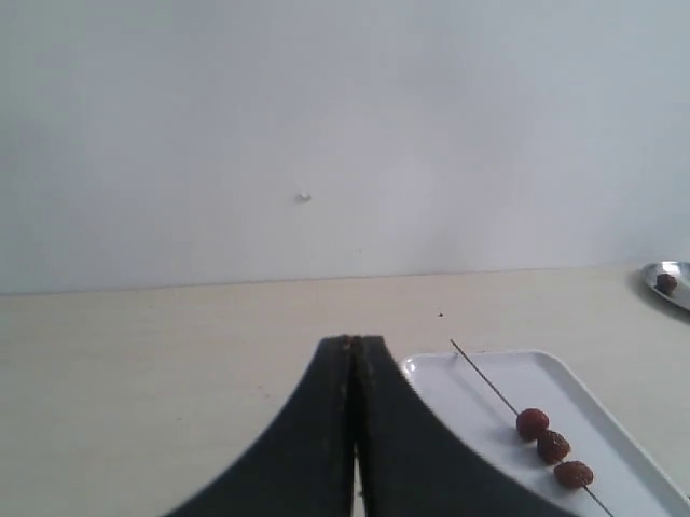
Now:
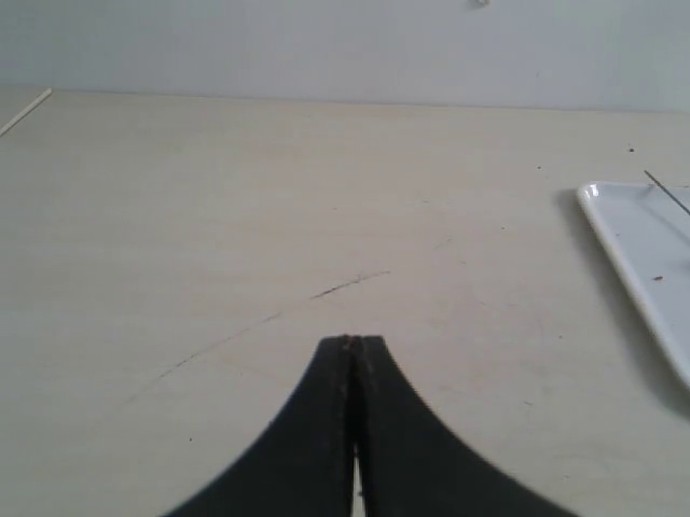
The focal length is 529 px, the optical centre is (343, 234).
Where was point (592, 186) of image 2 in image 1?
[409, 361]
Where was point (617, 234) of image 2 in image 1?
hidden
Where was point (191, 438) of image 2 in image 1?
out of view
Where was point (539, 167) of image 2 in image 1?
hidden
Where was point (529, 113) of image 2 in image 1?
[354, 283]
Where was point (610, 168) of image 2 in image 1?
[423, 336]
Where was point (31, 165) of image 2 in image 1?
out of view
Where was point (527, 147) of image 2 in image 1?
[353, 321]
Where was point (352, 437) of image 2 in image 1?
on the gripper
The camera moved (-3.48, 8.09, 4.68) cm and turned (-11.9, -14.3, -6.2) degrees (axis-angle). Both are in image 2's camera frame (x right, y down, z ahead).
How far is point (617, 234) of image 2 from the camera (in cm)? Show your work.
Same point in image 1: hidden, so can't triangulate
Depth ≈ 46.5 cm
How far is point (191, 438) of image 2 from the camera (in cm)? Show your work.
Same point in image 1: out of view, so can't triangulate
Depth ≈ 29.3 cm
